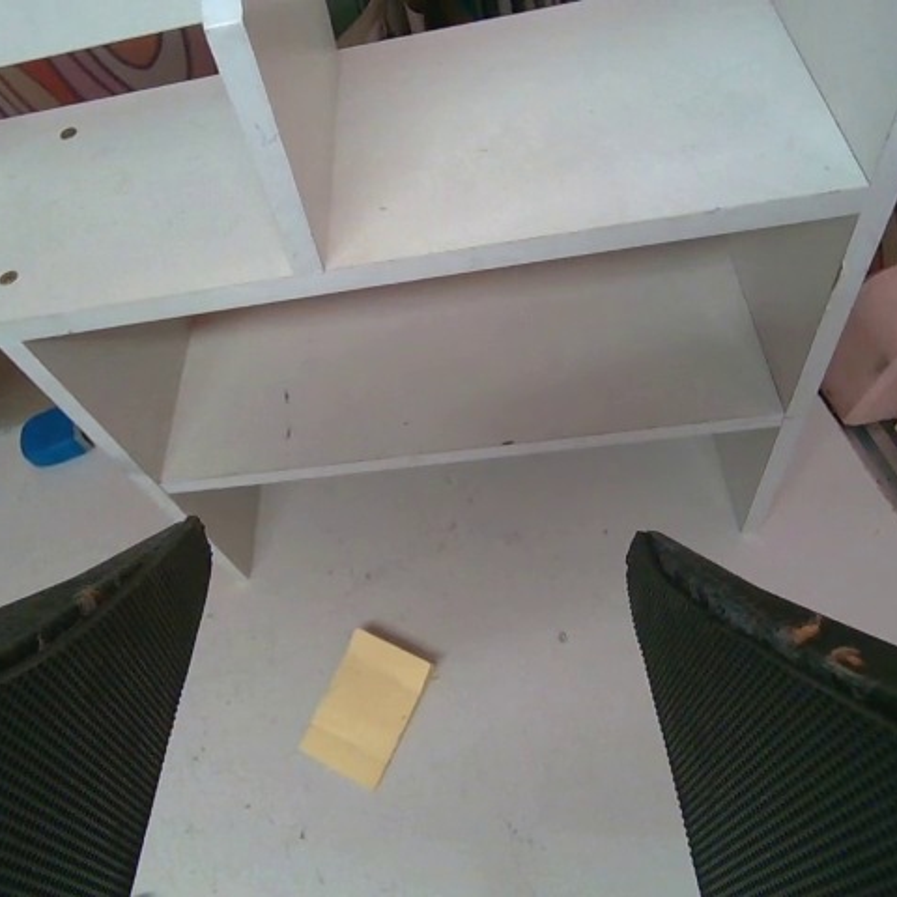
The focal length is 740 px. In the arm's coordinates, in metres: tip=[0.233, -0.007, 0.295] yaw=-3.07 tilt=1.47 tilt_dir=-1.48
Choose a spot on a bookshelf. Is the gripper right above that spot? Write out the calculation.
Bookshelf: pixel (574, 225)
Where the gripper would land: (530, 794)
Gap right in the image ≈ 0.043 m
Gap up in the image ≈ 0.136 m
Image right, in the arm's axes = (cos(yaw), sin(yaw)) = (cos(-3.07), sin(-3.07)) = (-0.997, -0.072)
Image up, in the arm's axes = (-sin(yaw), cos(yaw)) = (0.072, -0.997)
Move = gap right · image right + gap up · image up = 0.043 · (-0.997, -0.072) + 0.136 · (0.072, -0.997) = (-0.033, -0.139) m
Goal = tip + move = (0.233, -0.007) + (-0.033, -0.139) = (0.200, -0.146) m
Distance to move = √((-0.033)² + (-0.139)²) = 0.143 m
Lined up (within 0.02 m)? 0.143 ≥ 0.02, so no
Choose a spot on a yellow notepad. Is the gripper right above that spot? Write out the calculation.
Yellow notepad: pixel (380, 681)
Where the gripper would land: (530, 794)
Gap right in the image ≈ -0.082 m
Gap up in the image ≈ 0.061 m
Image right, in the arm's axes = (cos(yaw), sin(yaw)) = (cos(-3.07), sin(-3.07)) = (-0.997, -0.072)
Image up, in the arm's axes = (-sin(yaw), cos(yaw)) = (0.072, -0.997)
Move = gap right · image right + gap up · image up = -0.082 · (-0.997, -0.072) + 0.061 · (0.072, -0.997) = (0.086, -0.055) m
Goal = tip + move = (0.233, -0.007) + (0.086, -0.055) = (0.319, -0.062) m
Distance to move = √(0.086² + (-0.055)²) = 0.102 m
Lined up (within 0.02 m)? 0.102 ≥ 0.02, so no
